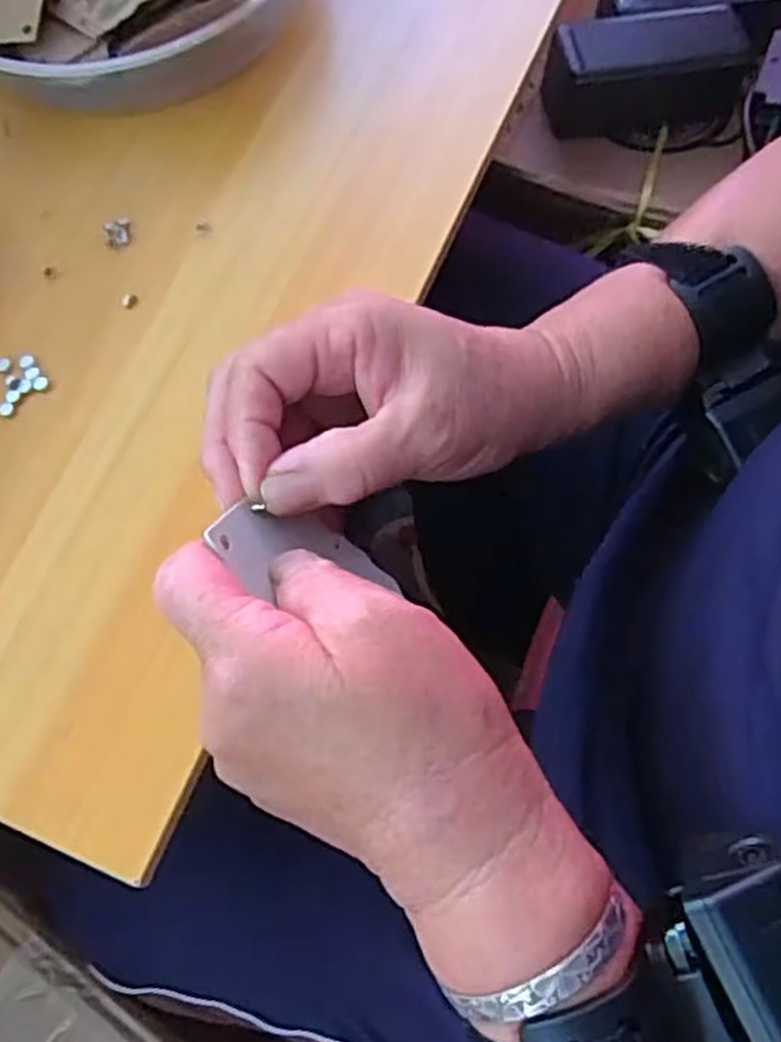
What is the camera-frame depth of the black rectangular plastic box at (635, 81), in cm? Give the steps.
Edge pixels: (541, 87), (754, 65)
Actual size across the line of sight ≈ 15.0 cm
Apparent size = √((754 - 541)² + (87 - 65)²) = 214 px
Focal length ≈ 810 px
Distance = focal length · actual size / apparent size = 810 · 15.0 / 214 = 56.8 cm
